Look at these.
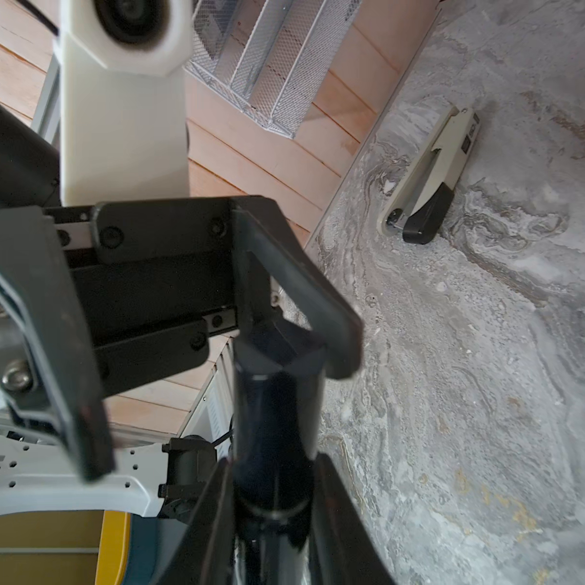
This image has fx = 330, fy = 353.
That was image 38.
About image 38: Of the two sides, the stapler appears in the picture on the right.
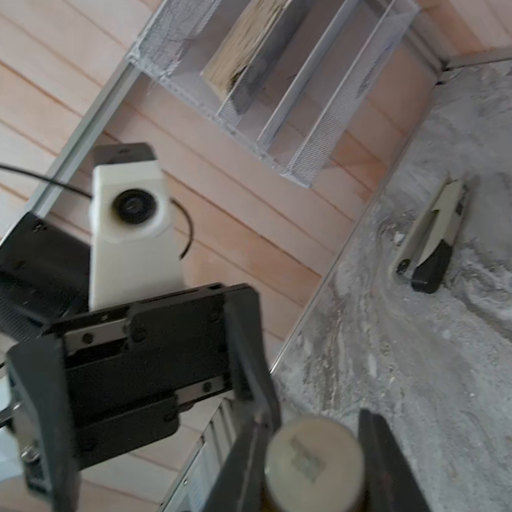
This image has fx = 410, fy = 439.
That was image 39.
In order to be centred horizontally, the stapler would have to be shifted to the left.
